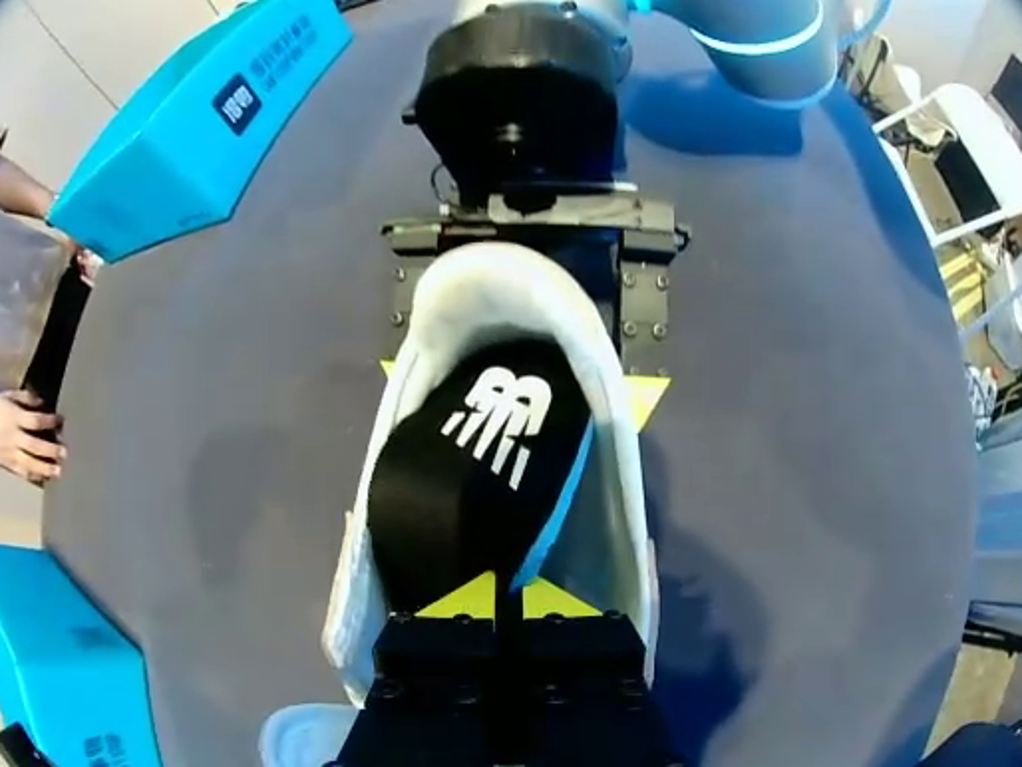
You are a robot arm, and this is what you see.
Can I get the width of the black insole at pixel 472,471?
about 5.1 cm
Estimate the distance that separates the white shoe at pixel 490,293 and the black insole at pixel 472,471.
about 4.6 cm
